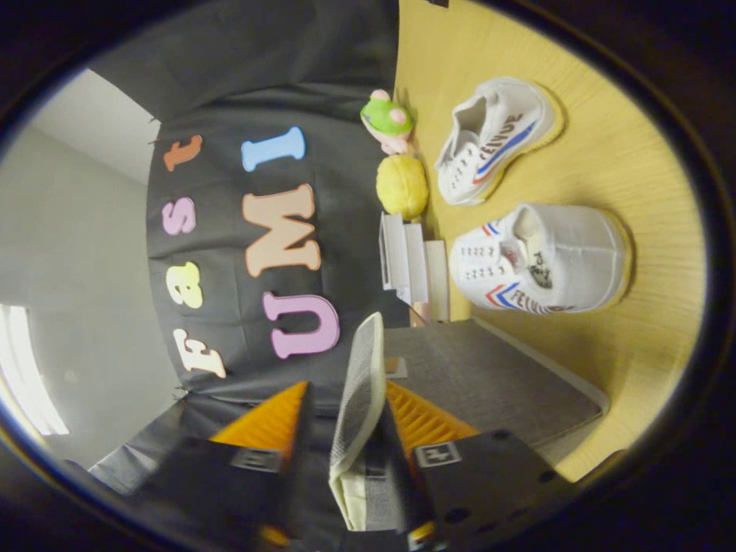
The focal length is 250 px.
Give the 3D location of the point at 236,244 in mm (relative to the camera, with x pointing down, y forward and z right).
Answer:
(-142, 846, -489)

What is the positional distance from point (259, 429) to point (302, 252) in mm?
832

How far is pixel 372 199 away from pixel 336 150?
26.3cm

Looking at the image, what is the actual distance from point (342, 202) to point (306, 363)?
710mm

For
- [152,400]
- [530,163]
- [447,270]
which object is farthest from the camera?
[152,400]

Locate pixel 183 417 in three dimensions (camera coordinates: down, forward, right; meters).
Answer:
(0.716, 0.703, -0.794)

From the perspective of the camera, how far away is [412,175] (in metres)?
0.478

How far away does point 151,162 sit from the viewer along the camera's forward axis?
2.490 ft

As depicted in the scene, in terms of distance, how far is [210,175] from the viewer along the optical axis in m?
0.805

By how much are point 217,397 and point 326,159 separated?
125.8 cm

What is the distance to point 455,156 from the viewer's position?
0.230 meters

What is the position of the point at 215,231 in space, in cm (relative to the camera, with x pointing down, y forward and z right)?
(-20.8, 83.3, -58.3)

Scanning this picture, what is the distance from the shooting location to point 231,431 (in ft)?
0.242

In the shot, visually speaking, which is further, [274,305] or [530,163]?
[274,305]

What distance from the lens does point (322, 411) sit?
2.882ft

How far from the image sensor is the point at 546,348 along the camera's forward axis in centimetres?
19.6

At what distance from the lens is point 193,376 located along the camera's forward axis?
2.857 ft

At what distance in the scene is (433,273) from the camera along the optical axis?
47.2cm

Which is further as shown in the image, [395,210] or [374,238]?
[374,238]

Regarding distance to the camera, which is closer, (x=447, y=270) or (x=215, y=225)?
(x=447, y=270)

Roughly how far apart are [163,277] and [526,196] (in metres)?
1.214

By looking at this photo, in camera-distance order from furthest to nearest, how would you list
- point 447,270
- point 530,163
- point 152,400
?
1. point 152,400
2. point 447,270
3. point 530,163

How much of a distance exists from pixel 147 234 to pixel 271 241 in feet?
2.134
